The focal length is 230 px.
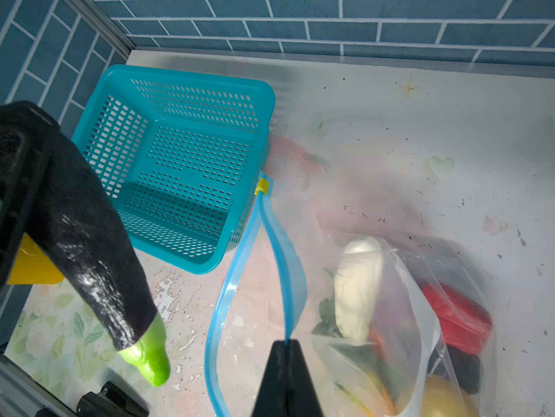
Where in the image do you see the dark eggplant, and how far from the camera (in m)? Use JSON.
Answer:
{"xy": [95, 245], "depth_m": 0.121}

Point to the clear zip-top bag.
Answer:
[413,307]

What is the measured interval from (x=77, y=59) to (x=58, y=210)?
66.3 centimetres

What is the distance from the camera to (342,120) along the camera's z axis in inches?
16.12

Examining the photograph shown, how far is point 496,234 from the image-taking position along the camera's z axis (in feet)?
1.01

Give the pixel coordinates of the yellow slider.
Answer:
(262,185)

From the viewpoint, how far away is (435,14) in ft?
1.14

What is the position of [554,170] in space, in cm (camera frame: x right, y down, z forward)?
(37.3, -4.9, 30.8)

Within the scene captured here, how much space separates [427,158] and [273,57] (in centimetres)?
34.7

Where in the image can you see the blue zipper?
(283,260)

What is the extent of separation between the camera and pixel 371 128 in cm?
39.2

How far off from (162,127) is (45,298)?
42.0 centimetres

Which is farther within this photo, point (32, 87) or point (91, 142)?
point (32, 87)

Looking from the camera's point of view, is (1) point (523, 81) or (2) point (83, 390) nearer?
(1) point (523, 81)

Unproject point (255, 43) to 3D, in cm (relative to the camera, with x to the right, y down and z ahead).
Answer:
(-4.5, -32.4, 51.0)

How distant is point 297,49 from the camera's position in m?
0.48

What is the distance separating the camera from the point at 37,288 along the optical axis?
0.52 m

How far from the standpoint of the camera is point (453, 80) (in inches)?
14.72

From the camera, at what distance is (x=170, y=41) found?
589 millimetres

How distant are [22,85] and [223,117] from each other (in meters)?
0.42

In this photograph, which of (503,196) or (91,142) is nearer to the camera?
(503,196)

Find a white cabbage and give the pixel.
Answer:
(359, 285)
